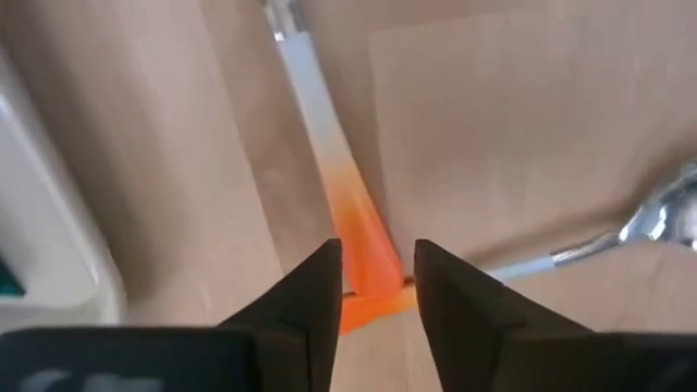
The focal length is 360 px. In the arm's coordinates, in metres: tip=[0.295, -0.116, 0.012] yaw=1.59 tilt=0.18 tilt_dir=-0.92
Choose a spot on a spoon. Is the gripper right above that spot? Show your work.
Spoon: pixel (653, 218)
Going straight down, the gripper lands at: (383, 222)
Gap right in the picture ≈ 0.087 m
Gap up in the picture ≈ 0.007 m
Picture right, in the arm's axes = (cos(yaw), sin(yaw)) = (cos(1.59), sin(1.59)) = (-0.019, 1.000)
Picture up, in the arm's axes = (-sin(yaw), cos(yaw)) = (-1.000, -0.019)
Move = gap right × picture right + gap up × picture up = 0.087 × (-0.019, 1.000) + 0.007 × (-1.000, -0.019) = (-0.009, 0.087) m
Goal = tip + move = (0.295, -0.116) + (-0.009, 0.087) = (0.286, -0.029) m
Distance to move = √((-0.009)² + 0.087²) = 0.087 m
Lined up (within 0.02 m)? 0.087 ≥ 0.02, so no
